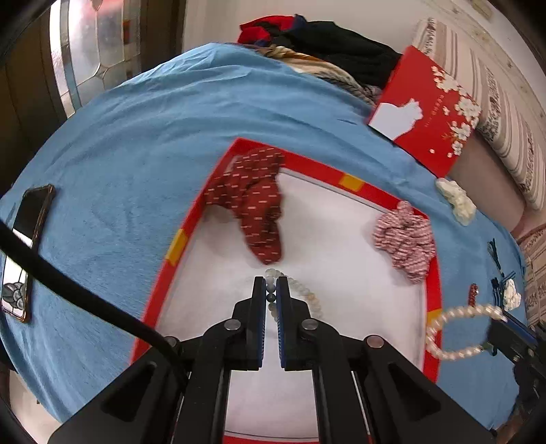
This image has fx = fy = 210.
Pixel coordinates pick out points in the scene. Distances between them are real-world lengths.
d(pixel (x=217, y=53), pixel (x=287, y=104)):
23.4 cm
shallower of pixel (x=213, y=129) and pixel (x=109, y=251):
pixel (x=109, y=251)
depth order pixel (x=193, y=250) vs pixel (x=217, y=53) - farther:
pixel (x=217, y=53)
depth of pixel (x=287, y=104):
32.7 cm
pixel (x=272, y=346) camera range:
13.6 cm
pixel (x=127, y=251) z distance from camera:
14.5 cm
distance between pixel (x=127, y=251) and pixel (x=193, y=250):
6.0 cm
